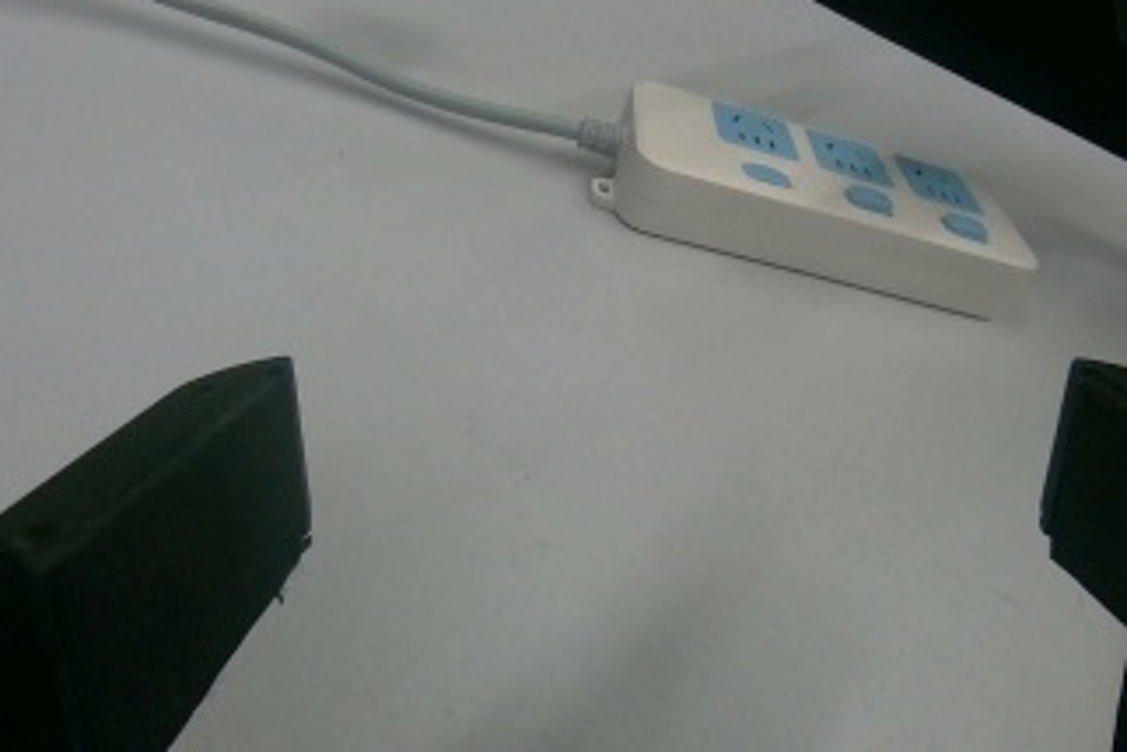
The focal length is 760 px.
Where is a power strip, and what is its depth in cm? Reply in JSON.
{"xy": [747, 183], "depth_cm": 27.1}
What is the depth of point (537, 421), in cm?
20.3
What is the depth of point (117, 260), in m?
0.201
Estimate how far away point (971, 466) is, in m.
0.241
